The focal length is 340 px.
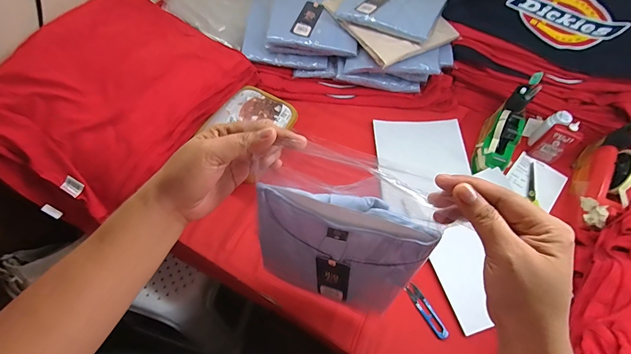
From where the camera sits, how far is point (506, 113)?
73.9cm

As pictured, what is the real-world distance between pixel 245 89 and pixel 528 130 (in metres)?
0.667

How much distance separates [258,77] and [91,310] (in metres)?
0.651

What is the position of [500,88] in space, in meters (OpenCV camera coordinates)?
(0.412, -0.198, 0.771)

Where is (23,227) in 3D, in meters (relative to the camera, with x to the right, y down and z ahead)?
(-0.646, 0.111, 0.723)

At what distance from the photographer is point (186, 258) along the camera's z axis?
2.772 ft

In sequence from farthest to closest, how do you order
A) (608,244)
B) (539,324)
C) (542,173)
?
(542,173) > (608,244) > (539,324)

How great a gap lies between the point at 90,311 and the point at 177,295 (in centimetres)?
55.7

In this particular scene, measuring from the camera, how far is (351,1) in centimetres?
76.3

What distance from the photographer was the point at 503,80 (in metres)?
0.778

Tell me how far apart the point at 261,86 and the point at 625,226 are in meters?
0.773

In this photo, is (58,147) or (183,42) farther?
(183,42)

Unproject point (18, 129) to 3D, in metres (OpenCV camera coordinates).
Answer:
(-0.535, -0.086, 0.590)

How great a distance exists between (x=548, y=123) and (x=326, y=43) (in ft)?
1.685

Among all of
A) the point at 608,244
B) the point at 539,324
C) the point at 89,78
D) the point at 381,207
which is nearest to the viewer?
the point at 539,324

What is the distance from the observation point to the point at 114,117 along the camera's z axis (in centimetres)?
66.2

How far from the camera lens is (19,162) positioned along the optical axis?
0.593m

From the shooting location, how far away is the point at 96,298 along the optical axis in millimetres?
302

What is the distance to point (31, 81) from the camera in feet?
2.077

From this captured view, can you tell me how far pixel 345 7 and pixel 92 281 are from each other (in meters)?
0.710

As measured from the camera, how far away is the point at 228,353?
4.144ft

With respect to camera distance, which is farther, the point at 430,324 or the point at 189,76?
the point at 189,76

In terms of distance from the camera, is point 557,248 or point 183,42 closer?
point 557,248
